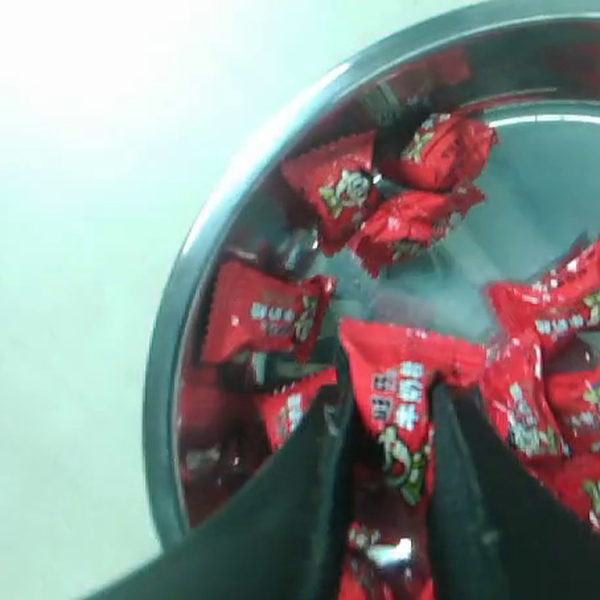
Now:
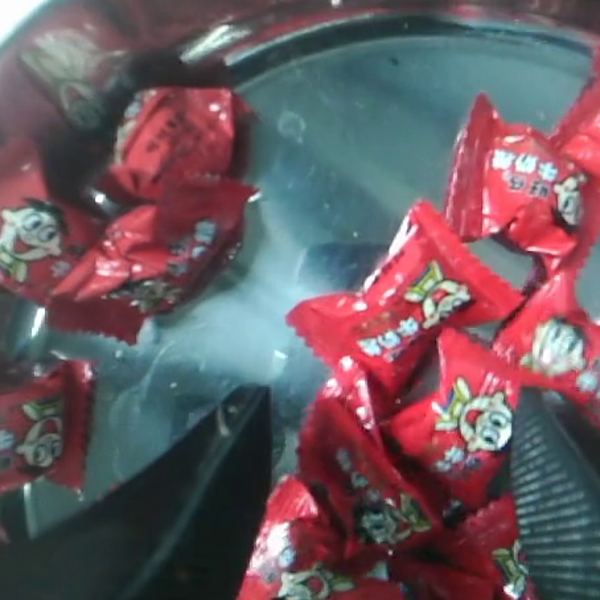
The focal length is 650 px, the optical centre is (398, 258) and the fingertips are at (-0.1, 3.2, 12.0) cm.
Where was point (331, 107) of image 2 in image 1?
[551, 156]
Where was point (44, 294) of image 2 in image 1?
[341, 230]
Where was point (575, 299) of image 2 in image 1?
out of view
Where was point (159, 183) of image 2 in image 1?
[447, 181]
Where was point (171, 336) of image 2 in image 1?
[395, 279]
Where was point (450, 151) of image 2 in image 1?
out of view
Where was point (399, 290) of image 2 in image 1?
[580, 294]
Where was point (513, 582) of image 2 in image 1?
[596, 504]
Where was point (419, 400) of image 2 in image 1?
[569, 373]
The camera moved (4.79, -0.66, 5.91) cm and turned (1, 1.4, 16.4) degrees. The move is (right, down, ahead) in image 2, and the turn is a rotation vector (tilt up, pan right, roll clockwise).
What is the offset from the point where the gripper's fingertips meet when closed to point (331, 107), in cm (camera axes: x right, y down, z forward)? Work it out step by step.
Match in image 1: (551, 156)
Lens distortion: small
Corrected for the turn = (551, 156) rotated by (-1, -1.4, -16.4) degrees = (501, 131)
Disparity in x = 501 - 331 = 170 px
Pixels from centre = 501 - 398 = 103 px
Depth = (focal length · move right - pixels from centre · move ahead) / disparity = (650 · 4.79 - 103 · 5.91) / 170 = (3113.5 - 608.73) / 170 = 2504.77 / 170 = 14.7 cm
Right of the camera = (x - centre x) · depth / focal length = (331 - 398) · 14.7 / 650 = -1.5 cm
Down from the camera = (y - centre y) · depth / focal length = (107 - 258) · 14.7 / 650 = -3.4 cm
Offset = (right, down, depth) - fingertips = (-1.5, -3.4, 14.7) - (-0.1, 3.2, 12.0) = (-1.4, -6.6, 2.7) cm
Would closing now pinch that exact spot? no
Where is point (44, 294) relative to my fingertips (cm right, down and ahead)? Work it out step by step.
Match in image 1: (341, 230)
Lens distortion: small
Corrected for the turn = (341, 230) rotated by (-1, -1.4, -16.4) degrees = (321, 261)
Disparity in x = 321 - 44 = 277 px
Pixels from centre = 321 - 398 = -77 px
Depth = (focal length · move right - pixels from centre · move ahead) / disparity = (650 · 4.79 - (-77) · 5.91) / 277 = (3113.5 - (-455.07)) / 277 = 3568.57 / 277 = 12.9 cm
Right of the camera = (x - centre x) · depth / focal length = (44 - 398) · 12.9 / 650 = -7.0 cm
Down from the camera = (y - centre y) · depth / focal length = (294 - 258) · 12.9 / 650 = 0.7 cm
Offset = (right, down, depth) - fingertips = (-7.0, 0.7, 12.9) - (-0.1, 3.2, 12.0) = (-6.9, -2.5, 0.9) cm
Would closing now pinch that exact spot? no
